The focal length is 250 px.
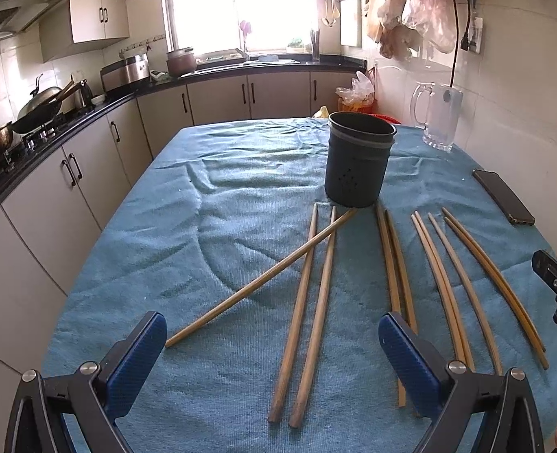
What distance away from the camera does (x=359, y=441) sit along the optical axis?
11.4 centimetres

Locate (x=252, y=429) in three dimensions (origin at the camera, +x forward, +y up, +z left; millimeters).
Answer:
(125, -134, 17)

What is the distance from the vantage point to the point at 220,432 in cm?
12.2

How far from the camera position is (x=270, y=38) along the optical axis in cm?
159.0

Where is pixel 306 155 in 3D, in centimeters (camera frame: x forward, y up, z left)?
(42.1, 12.4, -4.9)

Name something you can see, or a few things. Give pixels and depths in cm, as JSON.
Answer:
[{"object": "dark round utensil holder", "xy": [358, 159], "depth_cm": 26.1}, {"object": "blue cloth", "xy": [234, 222], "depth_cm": 29.0}]

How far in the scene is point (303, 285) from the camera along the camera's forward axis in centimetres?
21.6

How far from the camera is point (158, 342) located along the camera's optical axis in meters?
0.10

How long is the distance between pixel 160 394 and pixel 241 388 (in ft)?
0.21

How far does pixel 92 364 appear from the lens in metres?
0.06

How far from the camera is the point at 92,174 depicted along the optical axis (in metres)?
0.93

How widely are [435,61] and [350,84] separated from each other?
75.2 centimetres

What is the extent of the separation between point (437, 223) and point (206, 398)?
32.3 centimetres

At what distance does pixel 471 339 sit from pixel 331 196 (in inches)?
9.22

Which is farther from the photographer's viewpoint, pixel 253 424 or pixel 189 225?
pixel 189 225

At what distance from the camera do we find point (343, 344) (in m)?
0.17

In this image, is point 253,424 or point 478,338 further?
point 478,338

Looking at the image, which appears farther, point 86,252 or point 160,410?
point 86,252
